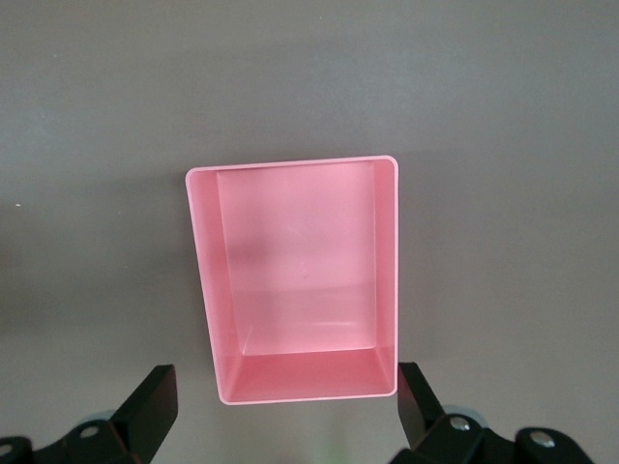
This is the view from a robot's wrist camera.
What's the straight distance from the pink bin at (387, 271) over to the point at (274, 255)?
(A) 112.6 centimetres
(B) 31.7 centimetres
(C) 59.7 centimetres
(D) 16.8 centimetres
D
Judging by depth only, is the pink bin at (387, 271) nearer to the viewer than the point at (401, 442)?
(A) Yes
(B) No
A
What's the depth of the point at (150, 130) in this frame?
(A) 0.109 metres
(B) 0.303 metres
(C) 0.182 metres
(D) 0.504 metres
D
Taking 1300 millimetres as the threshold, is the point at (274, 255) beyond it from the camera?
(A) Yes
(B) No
B
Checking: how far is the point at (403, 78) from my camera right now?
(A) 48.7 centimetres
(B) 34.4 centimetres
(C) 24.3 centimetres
A
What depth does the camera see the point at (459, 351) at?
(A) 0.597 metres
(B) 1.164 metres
A
